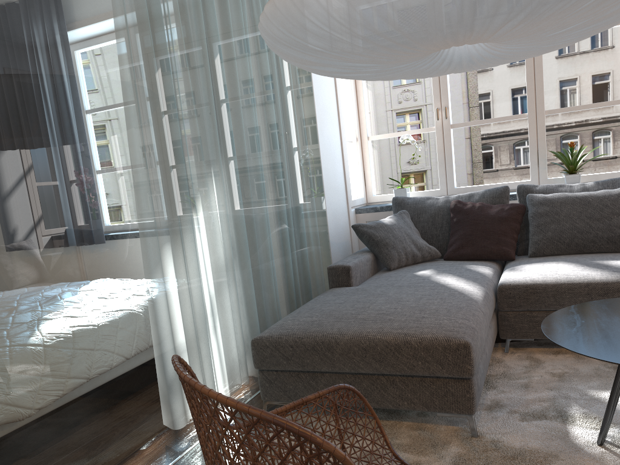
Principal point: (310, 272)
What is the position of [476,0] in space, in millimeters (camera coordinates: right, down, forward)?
(454, -741, 1456)

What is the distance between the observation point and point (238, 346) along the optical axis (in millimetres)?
2664

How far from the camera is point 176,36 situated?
2.30 m

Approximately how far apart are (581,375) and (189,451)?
1.85 m

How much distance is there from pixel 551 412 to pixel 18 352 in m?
2.00

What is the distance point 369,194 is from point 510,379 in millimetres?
2399

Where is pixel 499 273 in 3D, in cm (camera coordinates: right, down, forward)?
(118, 0, 334)

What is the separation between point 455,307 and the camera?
240cm

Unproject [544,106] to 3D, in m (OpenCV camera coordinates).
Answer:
(1.74, -1.23, 3.97)

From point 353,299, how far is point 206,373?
0.84m

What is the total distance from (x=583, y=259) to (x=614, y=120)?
5540 cm

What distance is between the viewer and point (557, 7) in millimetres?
1536

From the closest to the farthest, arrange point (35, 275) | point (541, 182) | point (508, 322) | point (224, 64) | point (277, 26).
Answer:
point (35, 275) → point (277, 26) → point (224, 64) → point (508, 322) → point (541, 182)

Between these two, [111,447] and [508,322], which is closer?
[111,447]

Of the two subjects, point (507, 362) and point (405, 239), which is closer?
point (507, 362)

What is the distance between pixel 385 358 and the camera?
2143 millimetres

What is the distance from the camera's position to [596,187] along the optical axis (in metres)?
3.42

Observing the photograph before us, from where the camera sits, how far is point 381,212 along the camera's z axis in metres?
4.29

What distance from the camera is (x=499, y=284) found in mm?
2912

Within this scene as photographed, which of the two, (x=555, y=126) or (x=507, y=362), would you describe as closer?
(x=507, y=362)

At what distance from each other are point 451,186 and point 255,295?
2233mm

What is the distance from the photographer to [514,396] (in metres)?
2.40

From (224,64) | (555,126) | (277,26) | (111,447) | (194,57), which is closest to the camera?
(277,26)
